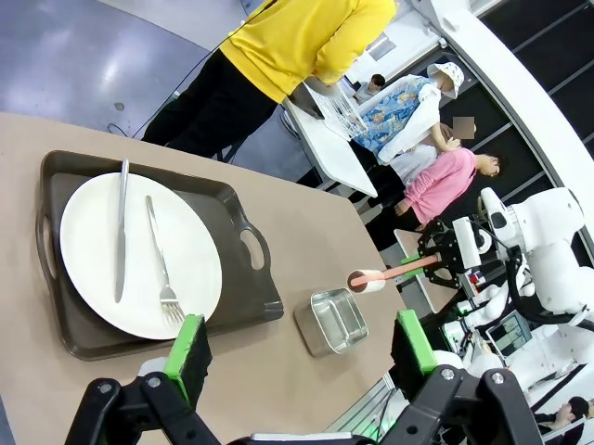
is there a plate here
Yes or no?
yes
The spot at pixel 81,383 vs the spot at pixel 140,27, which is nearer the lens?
the spot at pixel 81,383
